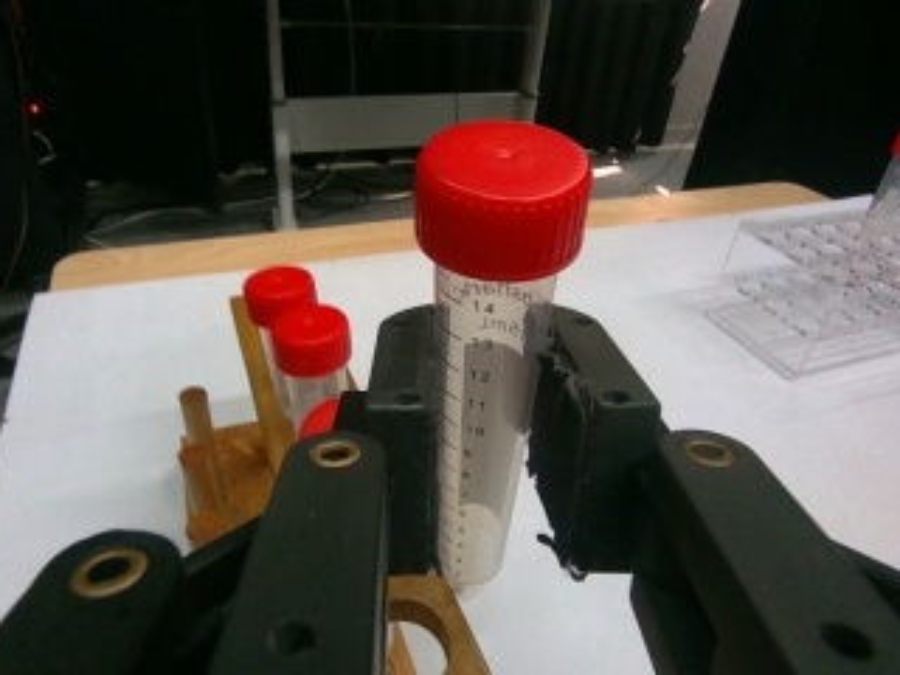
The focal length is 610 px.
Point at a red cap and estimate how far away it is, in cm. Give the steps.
Location: (279, 288)
Endpoints: (248, 307), (309, 273)
Span in pixels = sqrt((309 - 248)**2 + (307 - 273)**2) = 70 px
True span ~ 2.0 cm
Distance from the camera = focal length * true span / span in pixels = 610 * 2.0 / 70 = 17.4 cm
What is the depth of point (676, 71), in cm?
249.5
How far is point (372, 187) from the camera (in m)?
2.16
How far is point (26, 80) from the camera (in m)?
1.69
